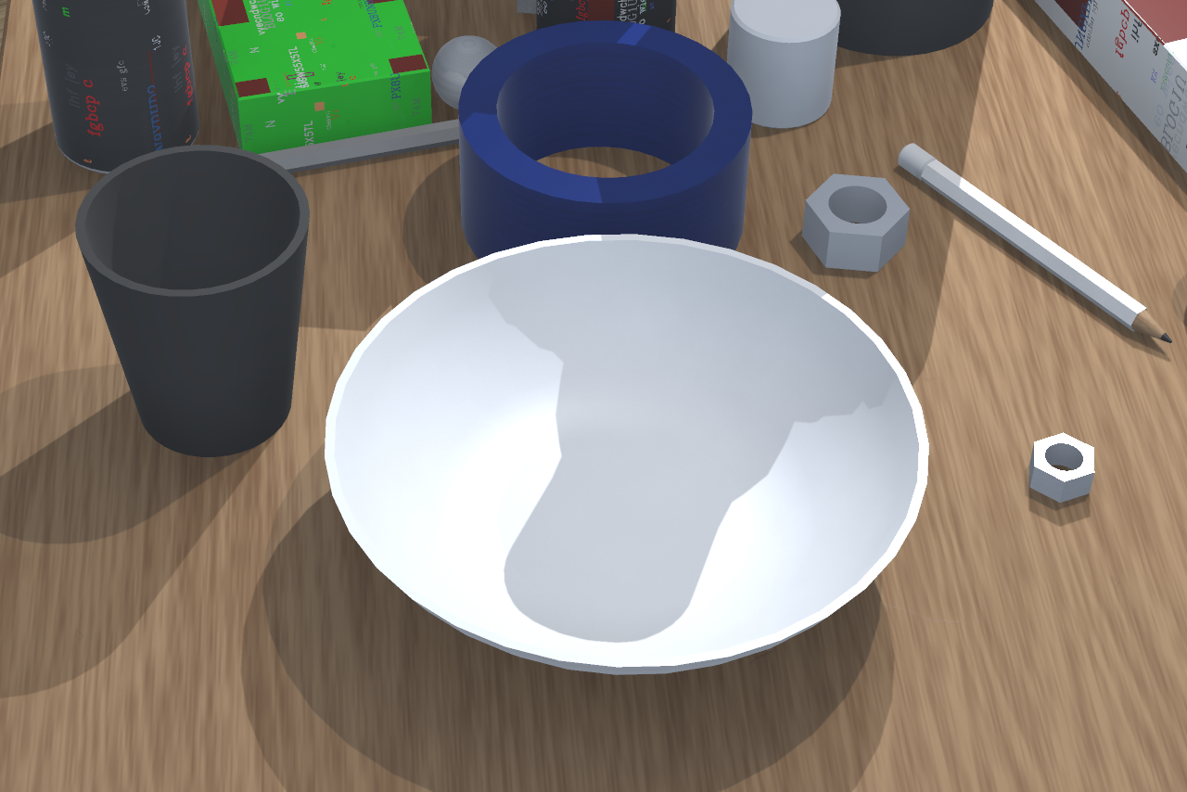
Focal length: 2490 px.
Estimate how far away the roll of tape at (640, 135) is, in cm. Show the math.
Physical size ≈ 10.0 cm
Opposite edges: (459, 142), (750, 132)
Size in the image = sqrt((750 - 459)^2 + (142 - 132)^2) = 291 px
Distance = focal length * physical size / size in the image = 2490 * 10.0 / 291 = 85.6 cm
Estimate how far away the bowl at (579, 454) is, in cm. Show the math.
Physical size ≈ 18.3 cm
Opposite edges: (325, 454), (927, 454)
Size in the image = 927 - 325 = 602 px
Distance = focal length * physical size / size in the image = 2490 * 18.3 / 602 = 75.7 cm
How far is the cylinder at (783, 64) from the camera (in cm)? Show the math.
Physical size ≈ 3.9 cm
Opposite edges: (729, 64), (835, 64)
Size in the image = 835 - 729 = 106 px
Distance = focal length * physical size / size in the image = 2490 * 3.9 / 106 = 91.6 cm
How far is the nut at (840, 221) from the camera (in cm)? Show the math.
Physical size ≈ 3.6 cm
Opposite edges: (804, 218), (906, 227)
Size in the image = sqrt((906 - 804)^2 + (227 - 218)^2) = 102 px
Distance = focal length * physical size / size in the image = 2490 * 3.6 / 102 = 87.9 cm
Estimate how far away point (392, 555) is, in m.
0.745
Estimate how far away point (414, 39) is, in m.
0.924
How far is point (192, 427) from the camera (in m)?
0.800
